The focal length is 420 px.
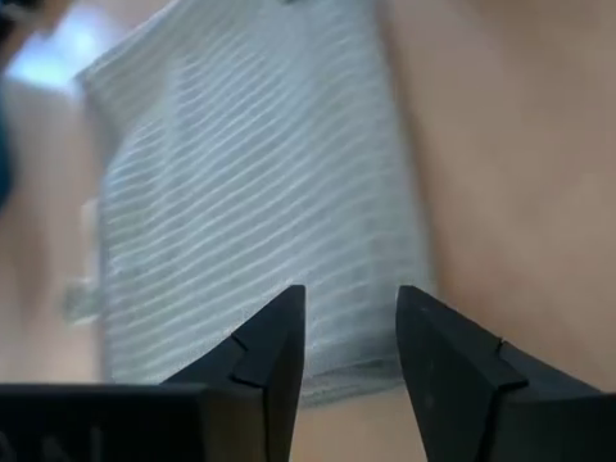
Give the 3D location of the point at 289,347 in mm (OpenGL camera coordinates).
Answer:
(-3, -22, -77)

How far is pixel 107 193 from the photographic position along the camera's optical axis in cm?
22.7

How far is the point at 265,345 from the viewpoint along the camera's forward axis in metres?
0.071

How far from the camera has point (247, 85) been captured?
0.188 metres

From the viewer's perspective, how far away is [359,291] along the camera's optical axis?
0.135 metres

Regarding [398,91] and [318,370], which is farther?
[398,91]

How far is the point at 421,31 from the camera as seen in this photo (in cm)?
15.6

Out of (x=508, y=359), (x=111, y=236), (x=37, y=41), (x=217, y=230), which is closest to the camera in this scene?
(x=508, y=359)

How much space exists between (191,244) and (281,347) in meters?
0.125

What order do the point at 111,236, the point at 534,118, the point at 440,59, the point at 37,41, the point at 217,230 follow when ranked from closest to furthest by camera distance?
the point at 534,118 → the point at 440,59 → the point at 217,230 → the point at 111,236 → the point at 37,41

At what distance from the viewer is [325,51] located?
0.553 ft

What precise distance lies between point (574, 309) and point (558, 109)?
60mm

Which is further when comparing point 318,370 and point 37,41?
point 37,41

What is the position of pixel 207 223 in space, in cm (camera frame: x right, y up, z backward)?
(-4.4, 0.3, -18.4)

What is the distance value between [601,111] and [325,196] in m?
0.089

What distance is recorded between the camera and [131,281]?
202 millimetres

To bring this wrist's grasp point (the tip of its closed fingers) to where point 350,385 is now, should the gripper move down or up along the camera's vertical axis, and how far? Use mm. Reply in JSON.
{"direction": "down", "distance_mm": 32}

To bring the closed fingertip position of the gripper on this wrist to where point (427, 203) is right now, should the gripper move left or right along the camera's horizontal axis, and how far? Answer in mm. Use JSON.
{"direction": "right", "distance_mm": 29}

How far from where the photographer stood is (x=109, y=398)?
0.036 metres

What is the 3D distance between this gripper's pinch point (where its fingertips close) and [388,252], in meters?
0.033

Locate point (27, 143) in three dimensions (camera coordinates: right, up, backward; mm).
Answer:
(-234, 73, -350)

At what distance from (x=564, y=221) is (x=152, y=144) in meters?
0.190

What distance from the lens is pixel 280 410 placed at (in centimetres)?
7.2

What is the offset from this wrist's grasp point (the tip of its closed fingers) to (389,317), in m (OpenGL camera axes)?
(0.013, -0.007, -0.021)

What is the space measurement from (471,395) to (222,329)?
118 millimetres

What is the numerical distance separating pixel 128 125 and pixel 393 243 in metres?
0.178
